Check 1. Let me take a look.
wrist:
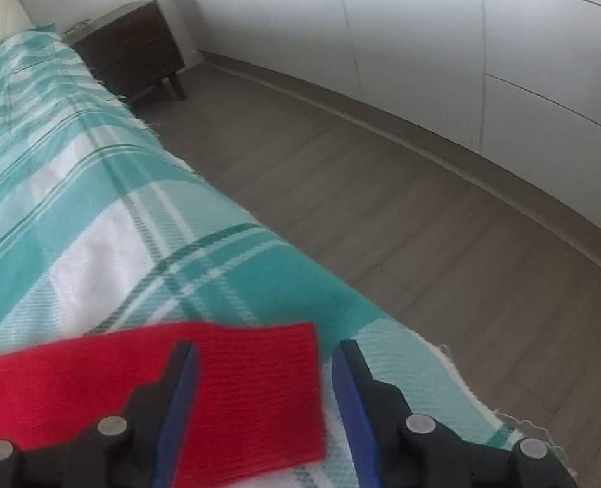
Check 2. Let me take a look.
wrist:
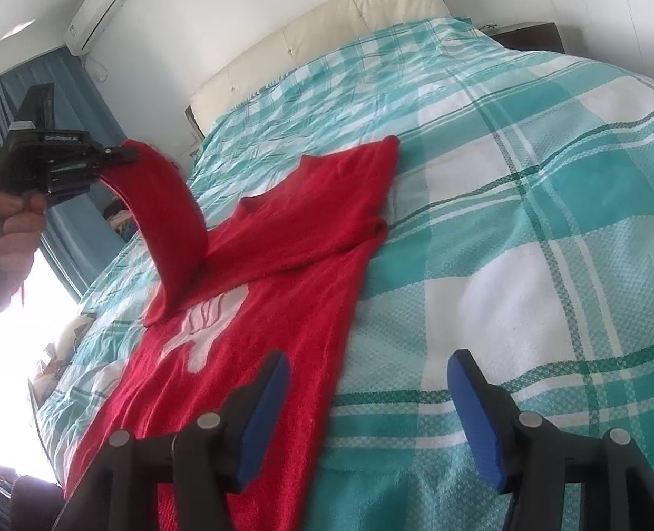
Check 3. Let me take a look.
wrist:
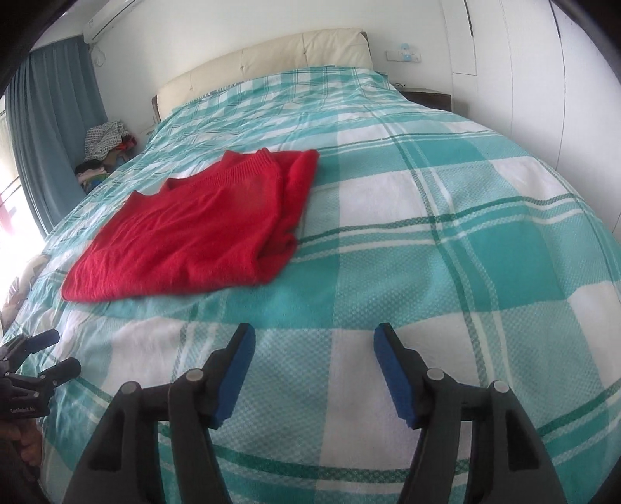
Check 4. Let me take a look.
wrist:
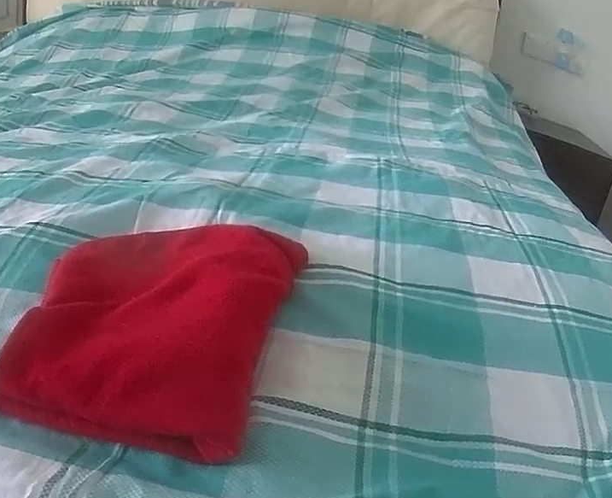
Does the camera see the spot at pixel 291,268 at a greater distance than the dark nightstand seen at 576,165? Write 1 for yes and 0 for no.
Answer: 0
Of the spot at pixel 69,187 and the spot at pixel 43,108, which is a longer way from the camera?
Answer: spot at pixel 43,108
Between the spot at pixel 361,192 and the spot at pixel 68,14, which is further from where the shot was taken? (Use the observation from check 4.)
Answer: spot at pixel 68,14
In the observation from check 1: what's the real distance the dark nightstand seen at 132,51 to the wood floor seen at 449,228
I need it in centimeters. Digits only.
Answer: 122.8
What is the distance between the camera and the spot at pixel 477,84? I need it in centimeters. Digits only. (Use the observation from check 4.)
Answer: 139.8
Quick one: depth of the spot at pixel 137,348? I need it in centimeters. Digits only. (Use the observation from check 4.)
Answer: 31.2
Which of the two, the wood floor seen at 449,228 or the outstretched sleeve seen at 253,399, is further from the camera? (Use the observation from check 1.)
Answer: wood floor
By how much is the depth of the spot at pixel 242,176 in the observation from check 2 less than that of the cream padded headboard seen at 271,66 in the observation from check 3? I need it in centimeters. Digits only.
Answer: 28.8
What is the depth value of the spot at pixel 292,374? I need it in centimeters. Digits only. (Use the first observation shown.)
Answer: 16.3
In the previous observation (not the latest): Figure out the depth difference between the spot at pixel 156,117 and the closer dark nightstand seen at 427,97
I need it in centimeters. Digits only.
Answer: 43.5
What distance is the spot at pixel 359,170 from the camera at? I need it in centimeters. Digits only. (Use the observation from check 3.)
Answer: 23.6
